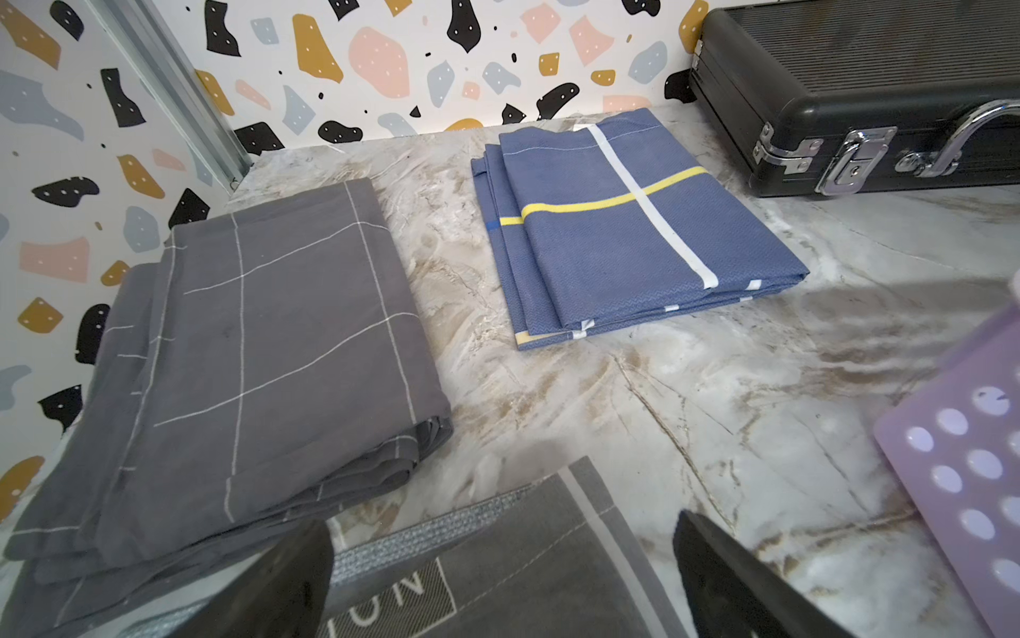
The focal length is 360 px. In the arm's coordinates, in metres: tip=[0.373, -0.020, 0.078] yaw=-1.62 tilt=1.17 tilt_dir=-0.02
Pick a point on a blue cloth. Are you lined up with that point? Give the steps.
Blue cloth: at (596, 271)
Spot straight below the gripper: (517, 560)
Error right in the image ≈ 0.053 m
Error up in the image ≈ 0.143 m
Image right, in the arm's axes = (cos(yaw), sin(yaw)) = (cos(-1.62), sin(-1.62)) = (-0.049, -0.999)
Image up, in the arm's axes = (-sin(yaw), cos(yaw)) = (0.999, -0.049)
Move = error right × image right + error up × image up = 0.053 × (-0.049, -0.999) + 0.143 × (0.999, -0.049) = (0.140, -0.060) m
Target = tip + move = (0.373, -0.020) + (0.140, -0.060) = (0.513, -0.080) m
Length of the move = √(0.140² + (-0.060)²) = 0.152 m
Lined up (within 0.02 m)? 0.152 ≥ 0.02, so no
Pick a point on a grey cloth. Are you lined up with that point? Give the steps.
Grey cloth: at (267, 406)
Spot straight below the gripper: (517, 560)
Error right in the image ≈ -0.123 m
Error up in the image ≈ 0.065 m
Image right, in the arm's axes = (cos(yaw), sin(yaw)) = (cos(-1.62), sin(-1.62)) = (-0.049, -0.999)
Image up, in the arm's axes = (-sin(yaw), cos(yaw)) = (0.999, -0.049)
Move = error right × image right + error up × image up = -0.123 × (-0.049, -0.999) + 0.065 × (0.999, -0.049) = (0.071, 0.120) m
Target = tip + move = (0.373, -0.020) + (0.071, 0.120) = (0.444, 0.100) m
Length of the move = √(0.071² + 0.120²) = 0.139 m
Lined up (within 0.02 m)? 0.139 ≥ 0.02, so no
